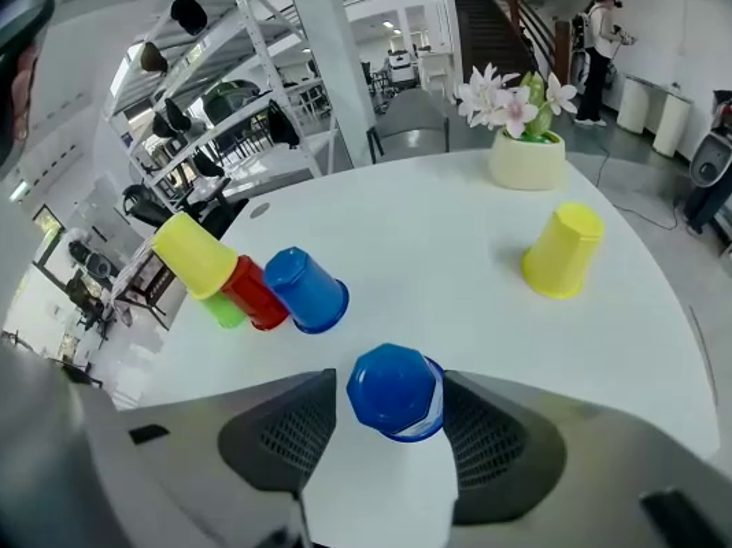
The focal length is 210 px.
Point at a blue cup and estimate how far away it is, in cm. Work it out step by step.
Pixel: (314, 299)
Opposite edges: (287, 308), (324, 271)
Span in pixels = √((324 - 287)² + (308 - 271)²) = 52 px
Actual span ≈ 5.0 cm
Distance from the camera = focal length · actual span / span in pixels = 210 · 5.0 / 52 = 20.2 cm
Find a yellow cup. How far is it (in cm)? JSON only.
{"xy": [555, 265], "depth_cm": 16.0}
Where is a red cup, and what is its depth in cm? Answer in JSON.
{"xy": [247, 289], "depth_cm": 19.0}
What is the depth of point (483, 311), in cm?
18.9
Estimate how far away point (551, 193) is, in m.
0.269
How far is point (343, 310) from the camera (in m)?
0.221
